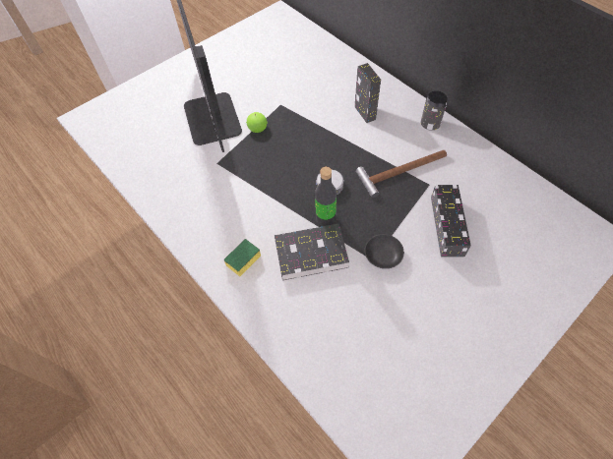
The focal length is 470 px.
### More than 2 m between the camera and the book at pixel <311, 252>?
No

### Which one is less deep in the scene, the surface at <260, 29> or the sponge at pixel <242, 257>? Use a full sentence.
Depth-wise, of the surface at <260, 29> and the sponge at pixel <242, 257>, the nearer is the sponge at pixel <242, 257>.

### Camera-to-hammer at pixel <395, 171> range? Use a full sentence.
Along the camera's viewing axis, the hammer at pixel <395, 171> is 1.48 m out.

### what is distance of the bottle at pixel <326, 199> to the camera
Use a full sentence.
In this image, the depth of the bottle at pixel <326, 199> is roughly 1.29 m.

### What's the camera depth reading for the surface at <444, 241>? Use a full sentence.
Looking through the camera, the surface at <444, 241> is about 1.31 m away.

### Work out how far the surface at <209, 133> is from the camera's viewpoint. Use a full sentence.
From where the picture was taken, the surface at <209, 133> is about 1.61 m away.

